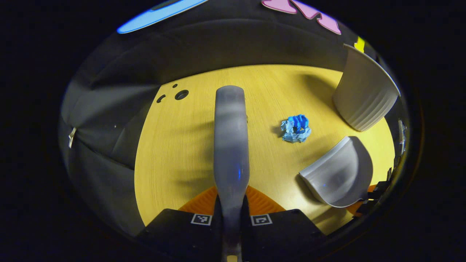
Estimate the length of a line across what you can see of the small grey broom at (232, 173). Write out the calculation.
Physical span ≈ 3.4 cm
Edges: (213, 173), (249, 173)
Span in the image = 249 - 213 = 36 px
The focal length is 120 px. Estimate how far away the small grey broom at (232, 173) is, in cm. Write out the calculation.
Depth = focal length * physical span / span in the image = 120 * 3.4 / 36 = 11.3 cm
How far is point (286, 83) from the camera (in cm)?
32.3
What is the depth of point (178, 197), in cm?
19.2
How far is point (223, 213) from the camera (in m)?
0.089
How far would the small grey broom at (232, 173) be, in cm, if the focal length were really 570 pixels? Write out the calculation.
Depth = focal length * physical span / span in the image = 570 * 3.4 / 36 = 53.8 cm
